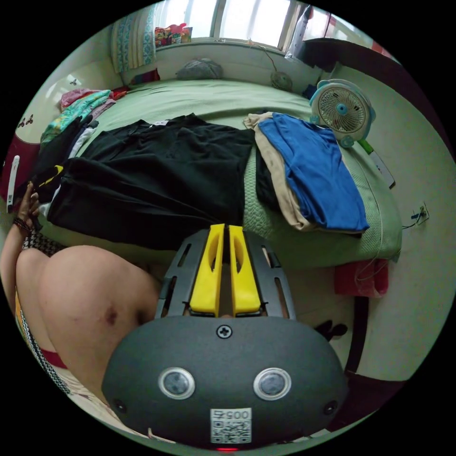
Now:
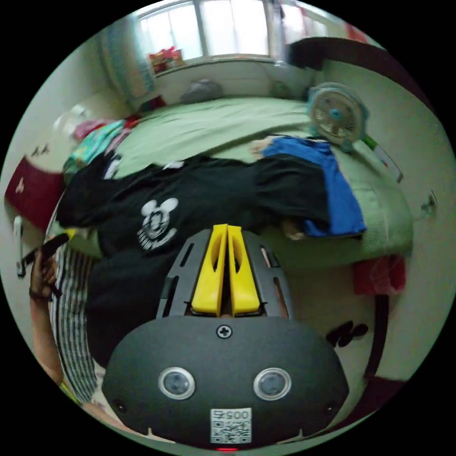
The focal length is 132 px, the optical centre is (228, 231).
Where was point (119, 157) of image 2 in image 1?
[95, 125]
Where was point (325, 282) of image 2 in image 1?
[306, 280]
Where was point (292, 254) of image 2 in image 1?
[287, 247]
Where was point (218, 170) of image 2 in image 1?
[204, 137]
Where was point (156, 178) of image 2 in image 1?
[128, 143]
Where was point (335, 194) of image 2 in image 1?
[338, 184]
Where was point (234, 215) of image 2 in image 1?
[217, 188]
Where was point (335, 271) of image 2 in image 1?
[317, 270]
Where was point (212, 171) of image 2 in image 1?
[196, 138]
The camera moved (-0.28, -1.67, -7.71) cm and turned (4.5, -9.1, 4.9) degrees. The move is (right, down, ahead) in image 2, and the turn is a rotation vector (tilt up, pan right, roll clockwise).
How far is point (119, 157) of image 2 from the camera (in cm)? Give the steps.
In image 1: (95, 125)
Lens distortion: too large to triangulate
Depth by eye ≈ 47.4 cm
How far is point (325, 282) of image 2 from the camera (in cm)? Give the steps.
In image 1: (306, 280)
Lens distortion: too large to triangulate
Depth by eye ≈ 62.4 cm
